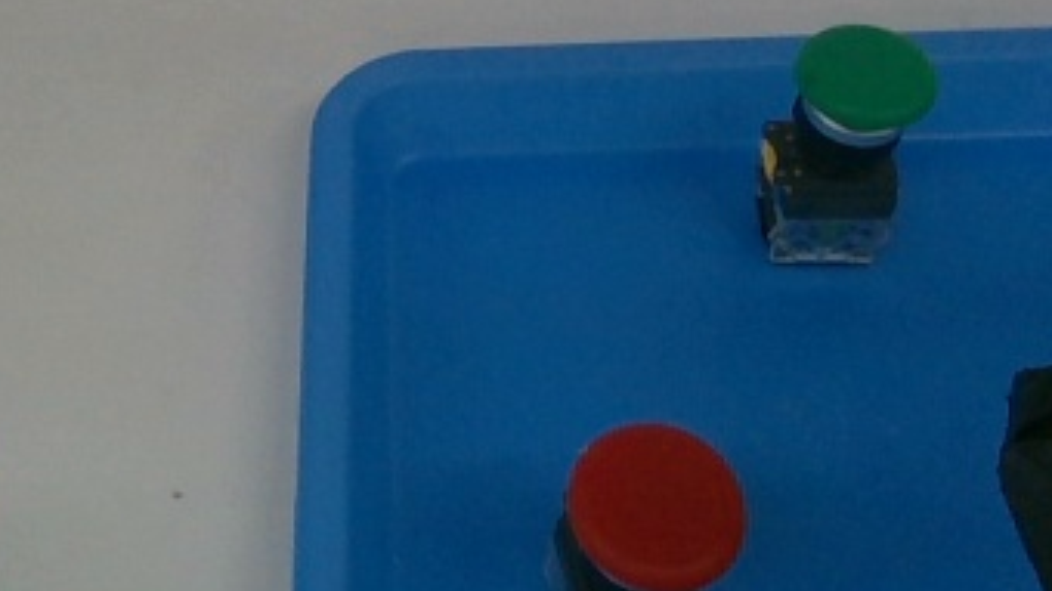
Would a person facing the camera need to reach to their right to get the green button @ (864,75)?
No.
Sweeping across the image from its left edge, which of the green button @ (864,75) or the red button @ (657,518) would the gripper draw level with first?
The red button.
